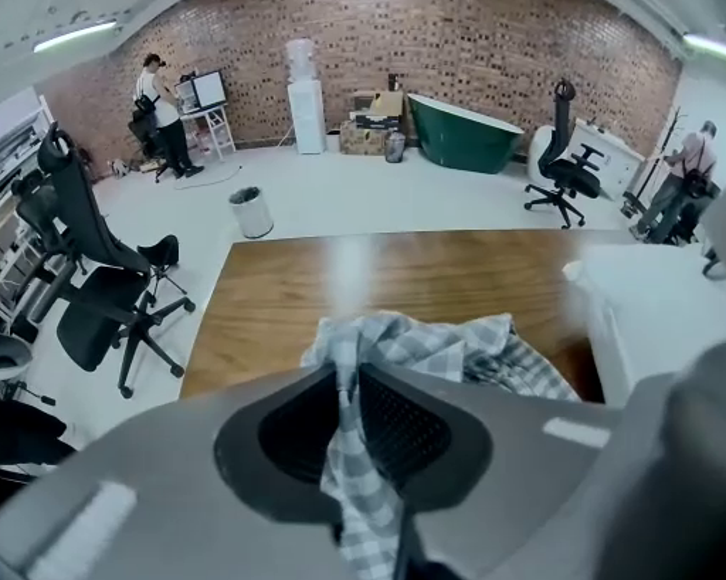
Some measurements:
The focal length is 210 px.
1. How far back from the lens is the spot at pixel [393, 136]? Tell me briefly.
194 cm.
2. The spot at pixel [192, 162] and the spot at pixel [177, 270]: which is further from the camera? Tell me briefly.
Probably the spot at pixel [192, 162].
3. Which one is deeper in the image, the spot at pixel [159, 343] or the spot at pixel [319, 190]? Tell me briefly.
The farther one is the spot at pixel [319, 190].
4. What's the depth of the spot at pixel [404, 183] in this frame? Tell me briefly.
Somewhere near 183 cm.
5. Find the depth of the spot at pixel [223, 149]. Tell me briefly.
Its depth is about 240 cm.
